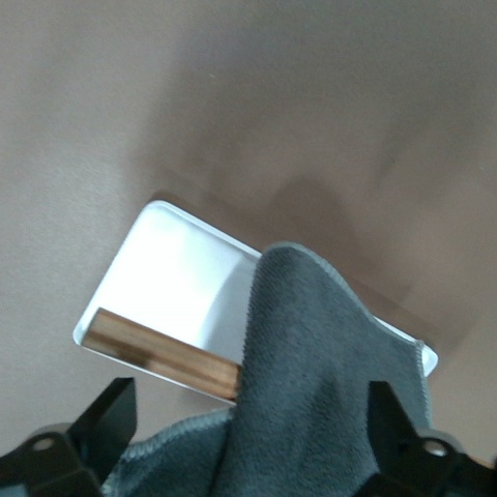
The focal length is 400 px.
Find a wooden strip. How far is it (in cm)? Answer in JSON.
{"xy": [162, 355], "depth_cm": 14.6}
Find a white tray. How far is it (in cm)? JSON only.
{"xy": [176, 295], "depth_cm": 24.5}
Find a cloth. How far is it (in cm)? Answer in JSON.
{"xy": [311, 384], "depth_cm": 16.9}
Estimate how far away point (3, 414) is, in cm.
25.9
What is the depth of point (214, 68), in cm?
20.7
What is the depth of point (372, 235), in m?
0.262
